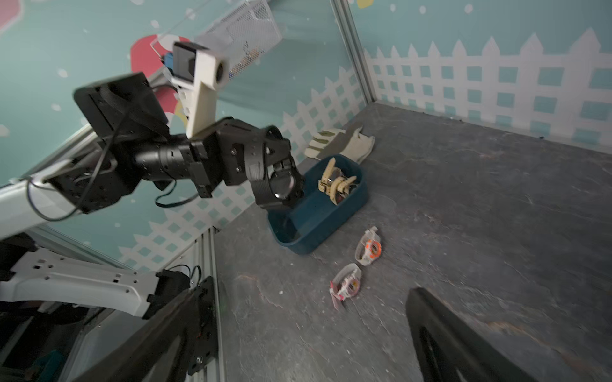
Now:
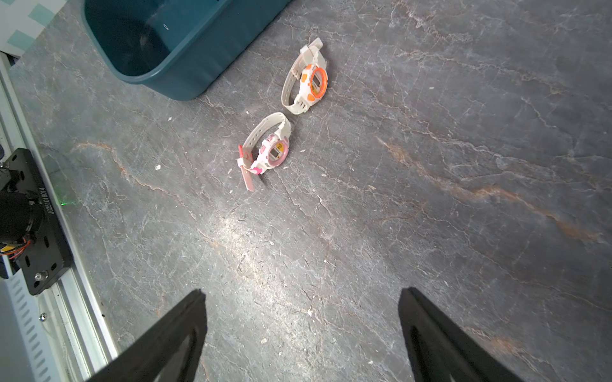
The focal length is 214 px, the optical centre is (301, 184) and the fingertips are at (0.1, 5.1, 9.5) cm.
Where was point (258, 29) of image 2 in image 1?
[343, 220]
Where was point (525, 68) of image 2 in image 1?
[502, 245]
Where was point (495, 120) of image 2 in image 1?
[490, 275]
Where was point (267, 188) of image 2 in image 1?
[346, 311]
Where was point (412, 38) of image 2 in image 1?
[428, 226]
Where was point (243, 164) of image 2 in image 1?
[333, 292]
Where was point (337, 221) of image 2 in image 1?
[394, 338]
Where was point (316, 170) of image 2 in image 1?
[377, 301]
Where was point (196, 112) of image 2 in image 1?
[306, 261]
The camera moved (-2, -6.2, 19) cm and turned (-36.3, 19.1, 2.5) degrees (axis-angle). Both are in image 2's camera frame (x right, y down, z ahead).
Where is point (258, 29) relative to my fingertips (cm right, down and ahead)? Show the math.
Match in image 1: (343, 220)
Lens distortion: small, but non-square pixels can throw off triangulation
Depth ≈ 24.1 cm
Right of the camera ≈ -4.9 cm
Down from the camera ≈ -16.4 cm
From the fingertips = (right, down, depth) − fingertips = (-4.9, -16.4, 24.1) − (0.1, 5.1, 9.5) = (-5.0, -21.5, 14.6) cm
Is that point where the fingertips would close? no
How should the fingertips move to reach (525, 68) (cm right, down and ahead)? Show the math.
Match in image 1: (502, 245)
Lens distortion: small
Without the rotation = (502, 245) rotated by (36.3, -19.1, -2.5) degrees = (400, 99)
Shift in x = 400 − 525 = -125 px
Pixels from centre = 400 − 301 = 99 px
Depth = (focal length × move right − pixels from centre × move ahead) ÷ shift = (214 × (-2) − 99 × 19) ÷ (-125) = (-428 − 1881) ÷ (-125) = -2309 ÷ (-125) = 18.5 cm
Right of the camera ≈ 19.5 cm
Down from the camera ≈ -9.4 cm
From the fingertips = (right, down, depth) − fingertips = (19.5, -9.4, 18.5) − (0.1, 5.1, 9.5) = (19.4, -14.5, 9.0) cm
Is that point where the fingertips would close? no
